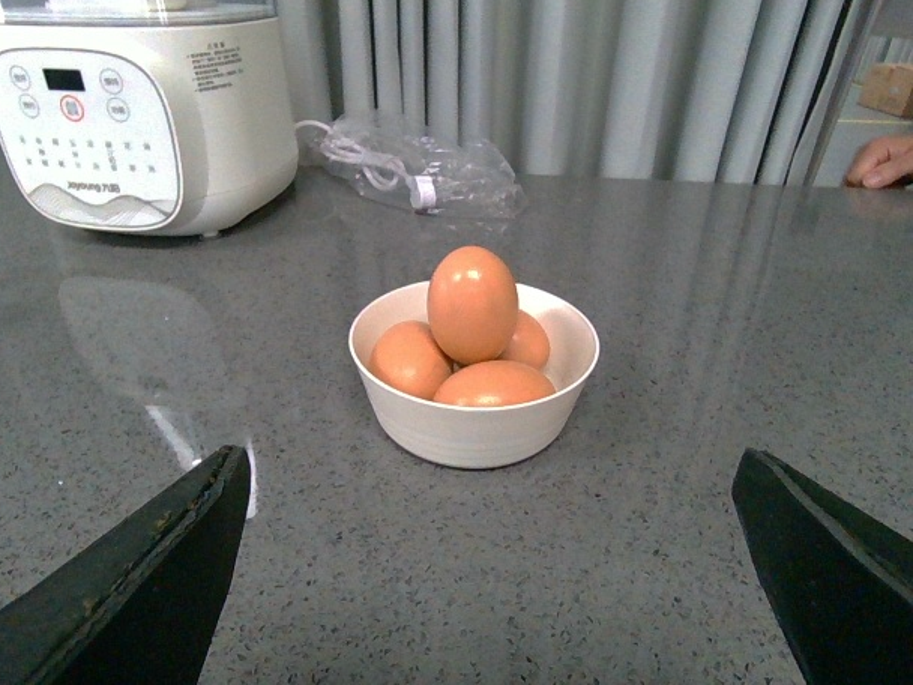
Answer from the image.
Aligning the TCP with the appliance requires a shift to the left.
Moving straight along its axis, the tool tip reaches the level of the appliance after 360 mm.
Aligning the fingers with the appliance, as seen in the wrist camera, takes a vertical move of 8 mm up.
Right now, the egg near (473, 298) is 167 mm from the gripper tips.
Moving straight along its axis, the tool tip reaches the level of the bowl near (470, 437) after 118 mm.
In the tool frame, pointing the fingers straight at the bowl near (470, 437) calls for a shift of 7 mm right and 93 mm down.
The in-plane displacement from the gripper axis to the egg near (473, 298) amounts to 9 mm right and 49 mm down.
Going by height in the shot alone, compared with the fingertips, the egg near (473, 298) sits higher.
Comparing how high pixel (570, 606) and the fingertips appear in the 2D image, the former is lower.
